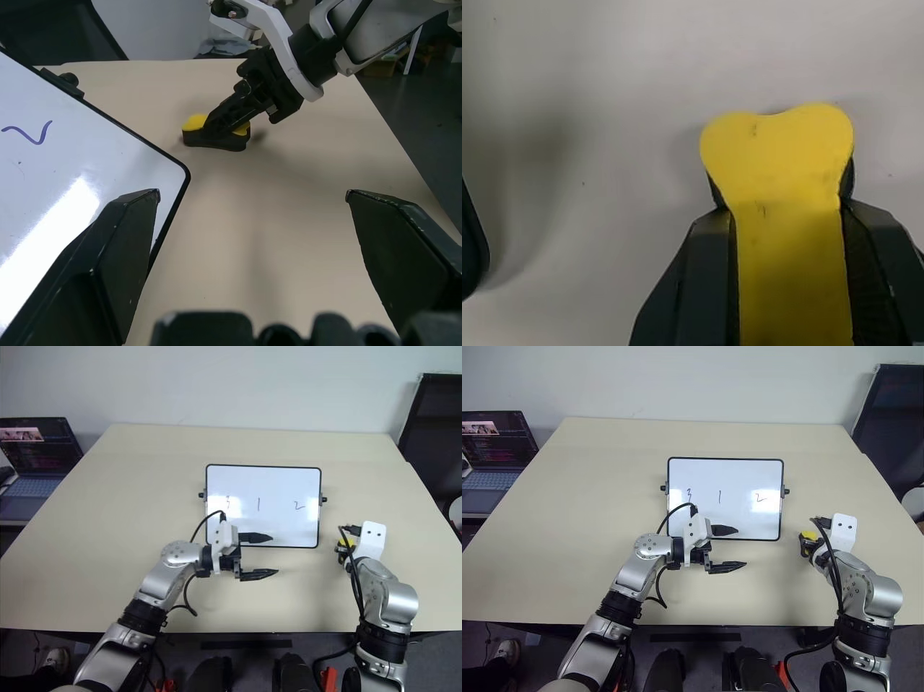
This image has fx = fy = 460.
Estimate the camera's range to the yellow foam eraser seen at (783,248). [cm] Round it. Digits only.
9
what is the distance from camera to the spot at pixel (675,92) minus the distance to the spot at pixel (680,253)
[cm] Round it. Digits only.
3
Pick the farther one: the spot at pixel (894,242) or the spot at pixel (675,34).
spot at pixel (675,34)
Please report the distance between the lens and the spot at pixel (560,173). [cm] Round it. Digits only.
11
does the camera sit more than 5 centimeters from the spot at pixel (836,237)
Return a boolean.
true
